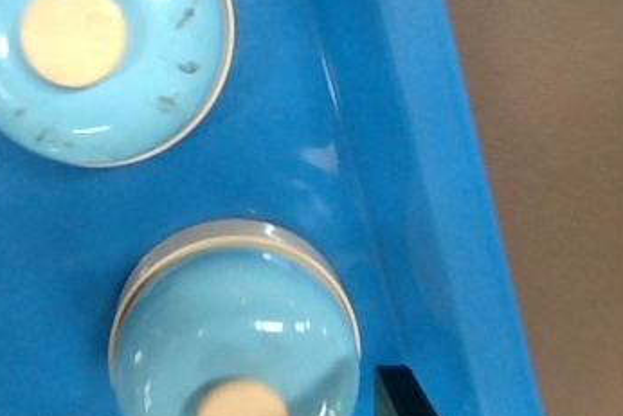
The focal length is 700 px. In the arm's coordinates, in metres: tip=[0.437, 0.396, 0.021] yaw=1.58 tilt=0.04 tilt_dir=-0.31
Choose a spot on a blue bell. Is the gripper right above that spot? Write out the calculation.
Blue bell: at (238, 352)
Where the gripper would land: (168, 380)
Error right in the picture ~ 0.016 m
Error up in the picture ~ 0.013 m
Picture right, in the arm's axes = (cos(yaw), sin(yaw)) = (cos(1.58), sin(1.58)) = (-0.009, 1.000)
Picture up, in the arm's axes = (-sin(yaw), cos(yaw)) = (-1.000, -0.009)
Move = error right * picture right + error up * picture up = 0.016 * (-0.009, 1.000) + 0.013 * (-1.000, -0.009) = (-0.013, 0.016) m
Target = tip + move = (0.437, 0.396) + (-0.013, 0.016) = (0.424, 0.412) m
Distance to move = sqrt((-0.013)**2 + 0.016**2) = 0.021 m
Lined up (within 0.02 m)? 0.021 >= 0.02, so no
